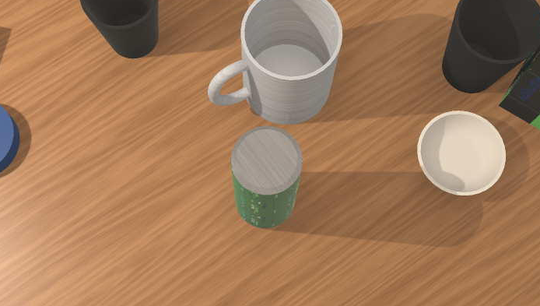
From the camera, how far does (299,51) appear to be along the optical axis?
0.744 m

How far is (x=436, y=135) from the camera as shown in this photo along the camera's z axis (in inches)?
28.28

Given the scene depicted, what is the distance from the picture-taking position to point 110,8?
72.7 centimetres

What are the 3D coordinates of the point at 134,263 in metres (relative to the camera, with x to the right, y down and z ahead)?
(-0.119, 0.097, 0.688)

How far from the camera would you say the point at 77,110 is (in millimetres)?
728

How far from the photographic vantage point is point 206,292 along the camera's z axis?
2.237 feet

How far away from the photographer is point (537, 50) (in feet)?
2.262

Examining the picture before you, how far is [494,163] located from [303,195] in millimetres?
173

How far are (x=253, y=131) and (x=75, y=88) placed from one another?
23.1 cm

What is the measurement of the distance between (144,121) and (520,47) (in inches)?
13.47

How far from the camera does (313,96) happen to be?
2.201 feet

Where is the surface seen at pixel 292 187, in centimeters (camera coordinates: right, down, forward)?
(1.7, 2.6, 58.8)

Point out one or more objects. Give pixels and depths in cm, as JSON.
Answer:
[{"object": "can", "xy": [265, 175], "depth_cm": 57.4}, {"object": "bowl", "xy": [461, 153], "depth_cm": 71.7}, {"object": "cup", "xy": [122, 10], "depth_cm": 74.2}, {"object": "mug", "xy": [285, 48], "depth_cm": 74.4}]

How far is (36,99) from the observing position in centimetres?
73.0
